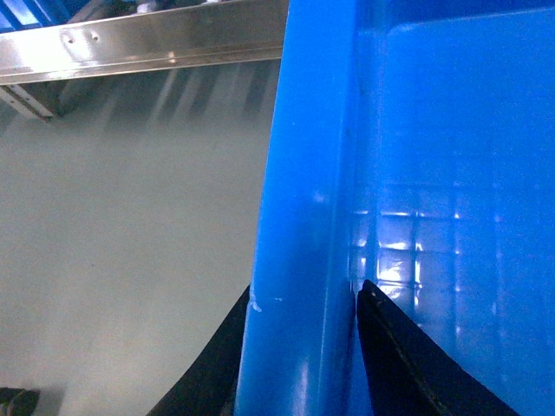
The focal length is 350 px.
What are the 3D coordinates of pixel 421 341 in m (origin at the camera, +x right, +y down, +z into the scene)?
(0.028, 0.026, 0.072)

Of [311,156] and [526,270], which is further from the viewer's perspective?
[526,270]

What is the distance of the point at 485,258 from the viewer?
0.199m

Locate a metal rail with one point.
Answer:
[146, 44]

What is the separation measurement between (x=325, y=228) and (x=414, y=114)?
0.640 feet

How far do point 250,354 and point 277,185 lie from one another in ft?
0.107

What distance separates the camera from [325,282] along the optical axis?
0.068 meters

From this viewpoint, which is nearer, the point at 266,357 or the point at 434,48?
the point at 266,357

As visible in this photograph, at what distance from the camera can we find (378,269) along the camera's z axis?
0.676 feet

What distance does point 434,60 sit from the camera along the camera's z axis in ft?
0.785

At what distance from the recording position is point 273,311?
0.065 metres

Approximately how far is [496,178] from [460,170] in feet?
0.067

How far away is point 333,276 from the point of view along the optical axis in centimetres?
6.9

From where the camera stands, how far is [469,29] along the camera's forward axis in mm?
240

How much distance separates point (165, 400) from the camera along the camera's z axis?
0.202ft

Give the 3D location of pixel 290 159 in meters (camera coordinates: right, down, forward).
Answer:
(0.001, -0.011, 0.070)
